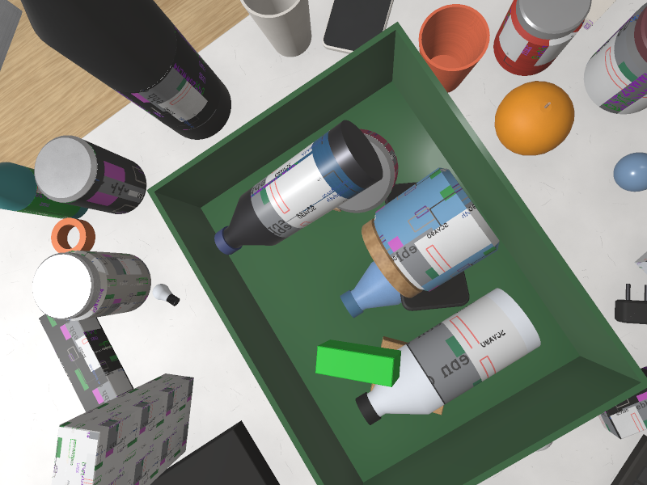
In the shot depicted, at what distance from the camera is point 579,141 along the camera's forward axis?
0.511m

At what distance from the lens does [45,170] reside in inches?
18.67

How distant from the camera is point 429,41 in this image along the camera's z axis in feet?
1.630

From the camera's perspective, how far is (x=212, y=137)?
0.569m

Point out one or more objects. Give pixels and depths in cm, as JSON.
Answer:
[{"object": "box", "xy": [126, 436], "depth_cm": 40.8}, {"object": "bottle", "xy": [454, 357], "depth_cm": 42.0}, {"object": "block", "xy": [358, 362], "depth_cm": 40.5}, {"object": "cup", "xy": [453, 43], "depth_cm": 50.9}]

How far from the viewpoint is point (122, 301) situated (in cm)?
50.8

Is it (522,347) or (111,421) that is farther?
(522,347)

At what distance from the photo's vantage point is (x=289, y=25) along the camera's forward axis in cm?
48.0

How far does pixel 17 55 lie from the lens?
142.3 centimetres

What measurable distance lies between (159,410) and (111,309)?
12.6cm

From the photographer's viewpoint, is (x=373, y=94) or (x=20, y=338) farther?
(x=20, y=338)

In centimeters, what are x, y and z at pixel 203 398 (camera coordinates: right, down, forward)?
(-15.0, 19.5, 54.9)

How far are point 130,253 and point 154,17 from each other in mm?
307

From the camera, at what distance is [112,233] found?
1.898ft

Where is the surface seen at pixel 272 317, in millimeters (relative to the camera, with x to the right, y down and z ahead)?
(-63, 92, 541)

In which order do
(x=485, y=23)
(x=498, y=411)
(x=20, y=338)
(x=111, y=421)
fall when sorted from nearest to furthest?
1. (x=111, y=421)
2. (x=485, y=23)
3. (x=498, y=411)
4. (x=20, y=338)

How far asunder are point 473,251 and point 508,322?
0.102m

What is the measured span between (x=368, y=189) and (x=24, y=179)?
374 mm
